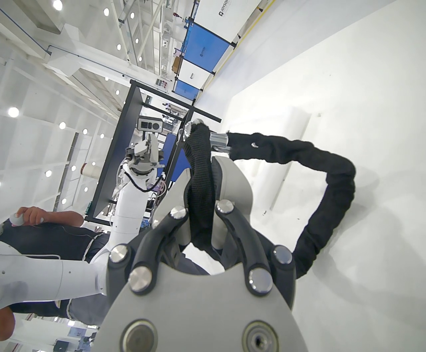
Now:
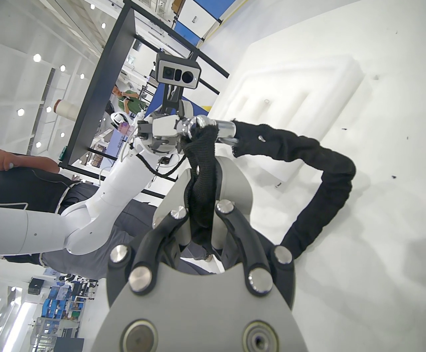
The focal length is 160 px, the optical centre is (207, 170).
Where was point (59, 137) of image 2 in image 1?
[83, 192]
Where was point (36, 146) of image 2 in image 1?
[62, 202]
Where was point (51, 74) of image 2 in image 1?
[75, 138]
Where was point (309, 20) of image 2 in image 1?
[271, 74]
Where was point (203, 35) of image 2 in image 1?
[201, 86]
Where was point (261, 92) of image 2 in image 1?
hidden
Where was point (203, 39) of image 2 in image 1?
[201, 90]
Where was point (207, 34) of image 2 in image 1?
[204, 85]
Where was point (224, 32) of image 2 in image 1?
[218, 81]
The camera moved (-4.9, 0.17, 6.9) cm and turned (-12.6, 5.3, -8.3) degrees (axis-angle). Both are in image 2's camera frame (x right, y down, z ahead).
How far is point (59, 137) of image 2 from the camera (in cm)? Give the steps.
In image 1: (83, 192)
Lens distortion: too large to triangulate
Depth by eye ≈ 435.7 cm
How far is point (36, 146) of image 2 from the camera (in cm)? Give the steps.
In image 1: (62, 202)
Lens distortion: too large to triangulate
Depth by eye ≈ 396.4 cm
